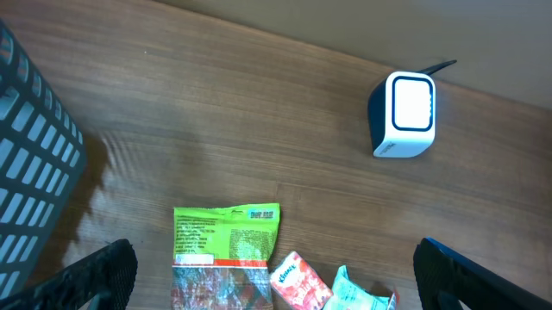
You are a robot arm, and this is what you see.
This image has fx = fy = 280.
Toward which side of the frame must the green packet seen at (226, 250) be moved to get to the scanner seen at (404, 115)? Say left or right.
right
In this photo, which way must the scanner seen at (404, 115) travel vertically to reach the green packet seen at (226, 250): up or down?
down
